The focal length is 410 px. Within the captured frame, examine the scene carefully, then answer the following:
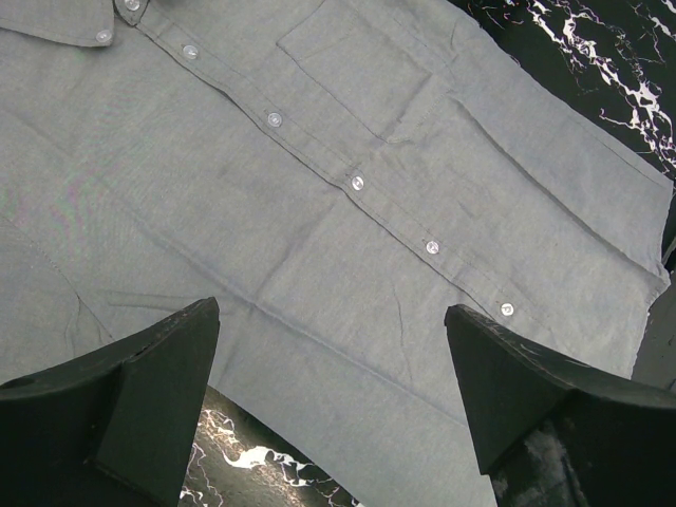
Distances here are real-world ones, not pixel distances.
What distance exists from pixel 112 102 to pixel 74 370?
0.30 metres

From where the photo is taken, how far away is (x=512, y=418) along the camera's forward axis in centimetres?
9.6

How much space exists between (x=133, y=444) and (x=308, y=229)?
0.866ft

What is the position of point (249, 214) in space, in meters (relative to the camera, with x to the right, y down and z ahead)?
(-0.073, -0.034, 0.333)

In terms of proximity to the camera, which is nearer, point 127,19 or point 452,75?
point 127,19

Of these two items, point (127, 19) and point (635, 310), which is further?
point (635, 310)

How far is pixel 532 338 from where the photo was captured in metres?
0.38

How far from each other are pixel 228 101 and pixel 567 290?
353 millimetres

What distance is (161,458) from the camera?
3.97 inches

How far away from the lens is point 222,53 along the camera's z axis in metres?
0.35

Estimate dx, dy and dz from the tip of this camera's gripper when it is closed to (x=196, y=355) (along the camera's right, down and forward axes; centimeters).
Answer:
(-4.2, 1.1, -2.4)

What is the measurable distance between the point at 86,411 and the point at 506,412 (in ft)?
0.29

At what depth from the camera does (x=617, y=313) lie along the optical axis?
0.40 metres

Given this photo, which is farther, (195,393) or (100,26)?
(100,26)

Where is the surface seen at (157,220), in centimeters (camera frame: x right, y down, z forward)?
(-13.9, -2.8, 31.5)

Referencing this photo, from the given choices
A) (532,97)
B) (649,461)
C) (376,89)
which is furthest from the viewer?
(532,97)

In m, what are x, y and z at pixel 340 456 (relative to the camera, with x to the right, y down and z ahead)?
(0.001, 0.158, 0.325)

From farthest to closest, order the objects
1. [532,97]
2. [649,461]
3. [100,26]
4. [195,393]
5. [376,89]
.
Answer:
[532,97]
[376,89]
[100,26]
[195,393]
[649,461]

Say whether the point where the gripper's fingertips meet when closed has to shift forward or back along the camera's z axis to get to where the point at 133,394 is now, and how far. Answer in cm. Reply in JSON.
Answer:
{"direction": "back", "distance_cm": 6.2}

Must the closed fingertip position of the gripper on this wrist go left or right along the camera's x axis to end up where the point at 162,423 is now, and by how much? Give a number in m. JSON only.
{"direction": "left", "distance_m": 0.042}

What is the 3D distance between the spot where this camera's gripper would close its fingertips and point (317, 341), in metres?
0.19

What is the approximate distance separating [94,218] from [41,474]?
0.910ft

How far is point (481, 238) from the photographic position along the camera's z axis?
37.8cm

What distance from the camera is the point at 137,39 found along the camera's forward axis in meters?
0.33

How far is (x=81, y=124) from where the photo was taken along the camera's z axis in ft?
1.01

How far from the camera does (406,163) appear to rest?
14.57 inches

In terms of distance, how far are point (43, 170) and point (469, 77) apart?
14.65 inches
